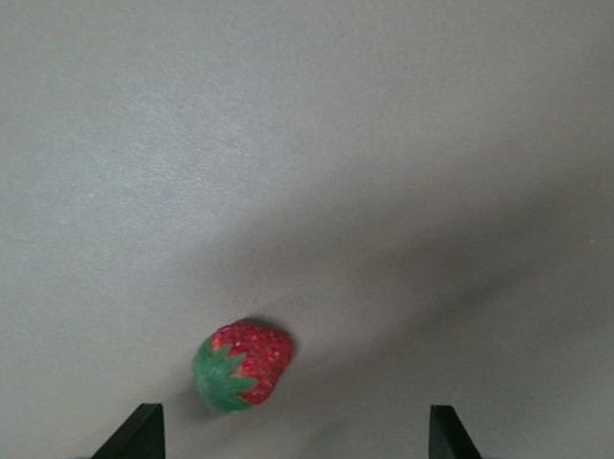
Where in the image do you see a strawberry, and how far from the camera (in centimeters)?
[244, 364], 17.0 centimeters

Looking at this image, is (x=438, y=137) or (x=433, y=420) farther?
(x=438, y=137)

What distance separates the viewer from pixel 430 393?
18.8 centimetres

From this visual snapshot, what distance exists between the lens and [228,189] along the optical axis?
0.18 m

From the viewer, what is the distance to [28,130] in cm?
17.7

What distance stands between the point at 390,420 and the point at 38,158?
0.18 m

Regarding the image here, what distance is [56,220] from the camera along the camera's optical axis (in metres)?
0.18

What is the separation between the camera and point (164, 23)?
176 millimetres

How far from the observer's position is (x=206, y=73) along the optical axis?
17.8 centimetres

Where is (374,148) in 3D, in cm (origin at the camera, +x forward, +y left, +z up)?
(18.1, -2.7, 3.2)

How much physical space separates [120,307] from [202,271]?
36 mm

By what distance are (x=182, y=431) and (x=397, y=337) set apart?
0.320 feet

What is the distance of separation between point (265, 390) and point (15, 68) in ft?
0.51

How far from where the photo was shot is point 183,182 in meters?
0.18

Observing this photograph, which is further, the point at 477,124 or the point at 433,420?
the point at 477,124

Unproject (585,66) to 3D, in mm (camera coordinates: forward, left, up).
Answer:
(181, -114, 67)

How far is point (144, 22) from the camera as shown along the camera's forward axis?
176 mm
